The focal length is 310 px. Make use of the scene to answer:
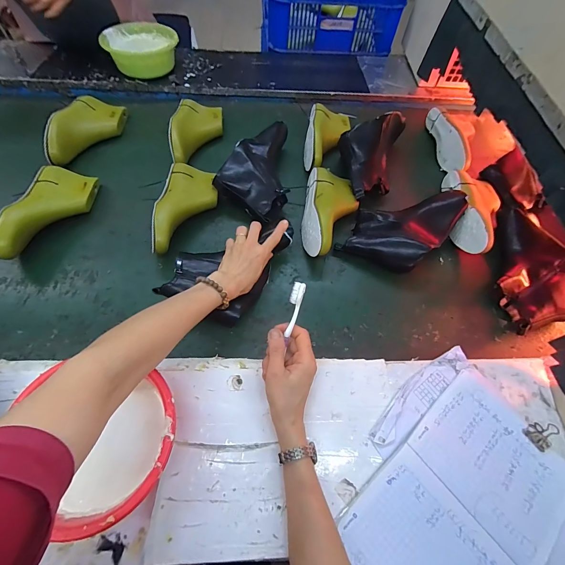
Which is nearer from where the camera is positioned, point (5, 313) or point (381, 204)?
point (5, 313)

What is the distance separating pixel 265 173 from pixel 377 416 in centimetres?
49.3

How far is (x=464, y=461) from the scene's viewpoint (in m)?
0.427

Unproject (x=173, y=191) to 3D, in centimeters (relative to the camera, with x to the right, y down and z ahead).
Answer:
(-21.6, -18.1, 60.4)

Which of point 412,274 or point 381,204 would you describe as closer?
point 412,274

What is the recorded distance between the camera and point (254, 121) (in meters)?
0.812

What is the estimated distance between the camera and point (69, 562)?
35.8 centimetres

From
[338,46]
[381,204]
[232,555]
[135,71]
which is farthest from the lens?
[338,46]

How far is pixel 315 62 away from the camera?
3.121 ft

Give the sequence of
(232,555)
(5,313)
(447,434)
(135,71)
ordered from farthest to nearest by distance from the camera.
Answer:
(135,71), (5,313), (447,434), (232,555)

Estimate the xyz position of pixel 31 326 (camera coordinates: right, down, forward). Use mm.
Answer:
(-431, 76, 524)

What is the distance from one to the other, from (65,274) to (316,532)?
1.914ft

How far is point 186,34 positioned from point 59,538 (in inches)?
65.27

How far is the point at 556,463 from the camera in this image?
1.431ft

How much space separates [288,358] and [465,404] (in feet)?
0.913

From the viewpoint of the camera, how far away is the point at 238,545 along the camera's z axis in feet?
1.234

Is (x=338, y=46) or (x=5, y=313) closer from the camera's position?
(x=5, y=313)

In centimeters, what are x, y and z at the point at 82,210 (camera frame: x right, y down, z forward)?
(-41.3, -14.9, 63.0)

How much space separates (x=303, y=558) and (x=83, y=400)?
0.966 feet

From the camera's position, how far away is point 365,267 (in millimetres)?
618

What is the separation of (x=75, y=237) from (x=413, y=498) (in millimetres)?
723

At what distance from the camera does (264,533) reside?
0.384 metres

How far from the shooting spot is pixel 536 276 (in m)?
0.588
